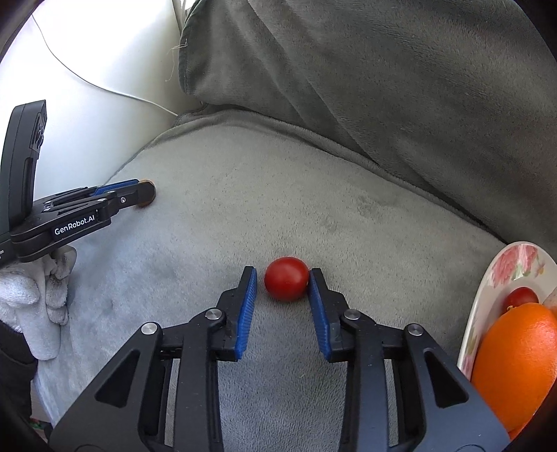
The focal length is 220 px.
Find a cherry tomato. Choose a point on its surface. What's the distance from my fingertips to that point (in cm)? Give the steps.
Where the fingertips would meet: at (281, 278), depth ≈ 12.9 cm
Cherry tomato: at (286, 282), depth ≈ 10.7 cm
Forward = object depth − fingertip depth = 10.7 − 12.9 = -2.2 cm
Right of the fingertips ≈ 0.2 cm
Down from the fingertips ≈ -0.4 cm
Total distance = √(forward² + right² + down²) = √((-2.2)² + 0.2² + (-0.4)²) = 2.2 cm
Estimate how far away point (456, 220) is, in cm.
13.3
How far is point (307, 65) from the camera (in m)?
0.142
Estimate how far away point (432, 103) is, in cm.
10.0
